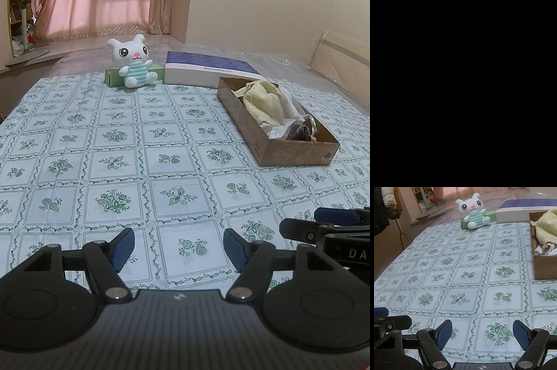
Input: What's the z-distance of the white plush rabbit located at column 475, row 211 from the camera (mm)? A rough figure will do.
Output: 636
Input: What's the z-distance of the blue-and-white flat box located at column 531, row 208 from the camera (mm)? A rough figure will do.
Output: 552
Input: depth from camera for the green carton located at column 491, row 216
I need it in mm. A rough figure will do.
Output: 685
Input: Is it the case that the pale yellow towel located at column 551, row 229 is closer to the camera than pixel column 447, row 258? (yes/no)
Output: Yes.
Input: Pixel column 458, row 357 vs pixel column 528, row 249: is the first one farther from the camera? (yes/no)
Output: No.
